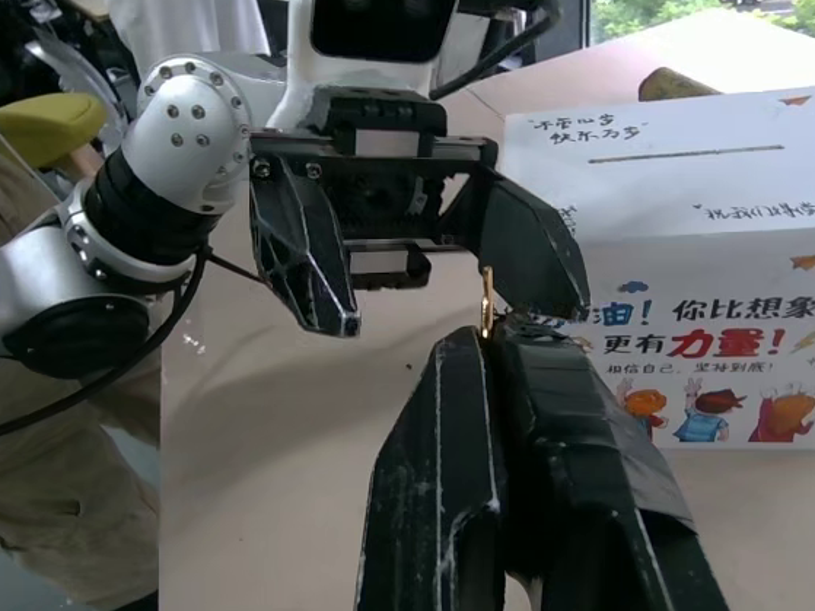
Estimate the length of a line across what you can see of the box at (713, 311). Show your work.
Real size: about 18.9 cm
Edge pixels: (696, 98), (724, 447)
Size in the image = sqrt((724 - 696)^2 + (447 - 98)^2) = 350 px
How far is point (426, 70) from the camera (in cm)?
17.8
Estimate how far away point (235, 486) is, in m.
0.350
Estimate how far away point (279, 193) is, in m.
0.153
